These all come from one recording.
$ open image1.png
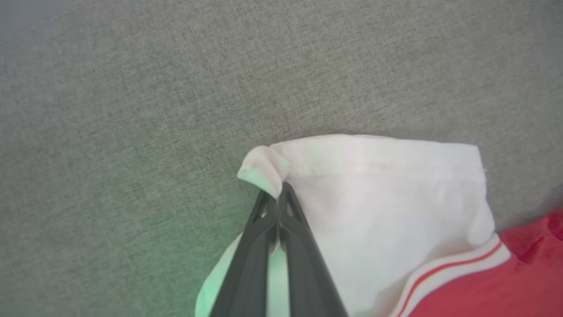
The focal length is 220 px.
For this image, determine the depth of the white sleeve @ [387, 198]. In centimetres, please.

~10.9 centimeters

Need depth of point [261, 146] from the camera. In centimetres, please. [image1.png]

~10.5 centimeters

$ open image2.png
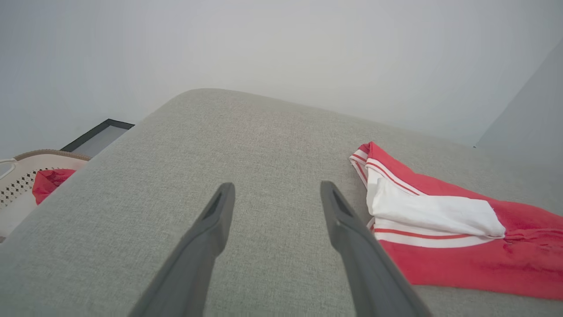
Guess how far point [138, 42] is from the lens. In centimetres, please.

~69.1 centimeters

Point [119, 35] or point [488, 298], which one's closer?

point [488, 298]

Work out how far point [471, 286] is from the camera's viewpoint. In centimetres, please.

~18.9 centimeters

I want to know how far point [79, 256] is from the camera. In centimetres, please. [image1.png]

~9.6 centimeters

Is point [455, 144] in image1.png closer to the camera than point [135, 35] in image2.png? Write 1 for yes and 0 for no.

1

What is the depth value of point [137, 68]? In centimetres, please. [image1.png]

~10.4 centimeters

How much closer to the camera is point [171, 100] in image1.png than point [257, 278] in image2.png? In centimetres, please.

7.5 centimeters

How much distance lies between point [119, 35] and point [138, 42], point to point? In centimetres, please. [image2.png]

~6.7 centimeters

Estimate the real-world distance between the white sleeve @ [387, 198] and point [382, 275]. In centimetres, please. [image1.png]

~4.0 centimeters

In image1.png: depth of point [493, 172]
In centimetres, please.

~11.7 centimeters

